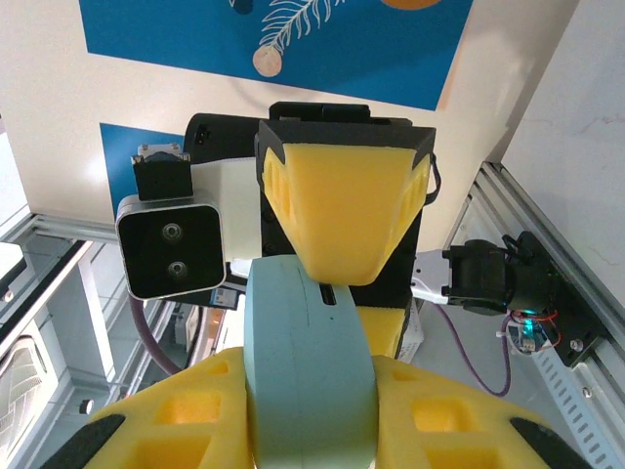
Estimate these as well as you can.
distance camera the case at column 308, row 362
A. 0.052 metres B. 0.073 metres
B
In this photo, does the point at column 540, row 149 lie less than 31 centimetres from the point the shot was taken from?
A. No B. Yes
A
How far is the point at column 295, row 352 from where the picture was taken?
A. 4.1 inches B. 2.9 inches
B
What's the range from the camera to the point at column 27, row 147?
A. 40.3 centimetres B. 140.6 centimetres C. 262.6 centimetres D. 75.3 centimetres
D
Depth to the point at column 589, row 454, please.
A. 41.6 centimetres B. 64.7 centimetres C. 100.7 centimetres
A
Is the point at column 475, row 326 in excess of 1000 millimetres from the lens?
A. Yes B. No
B
